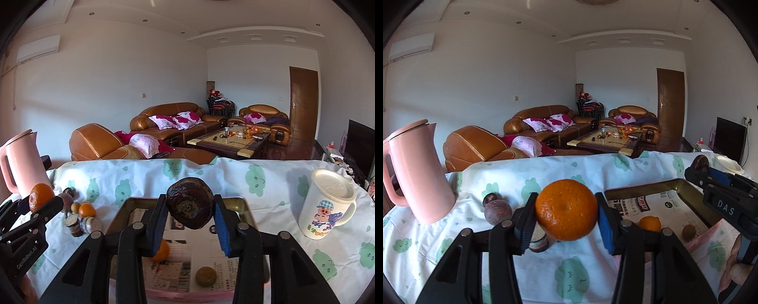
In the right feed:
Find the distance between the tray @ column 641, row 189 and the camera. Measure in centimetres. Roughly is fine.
25 cm
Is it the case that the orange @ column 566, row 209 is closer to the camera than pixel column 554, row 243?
yes
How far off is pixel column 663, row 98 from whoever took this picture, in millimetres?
3213 mm
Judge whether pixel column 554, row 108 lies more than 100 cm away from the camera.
yes
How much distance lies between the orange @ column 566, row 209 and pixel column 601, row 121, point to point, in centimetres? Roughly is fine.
366 cm
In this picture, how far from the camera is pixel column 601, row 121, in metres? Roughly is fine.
3.50 m
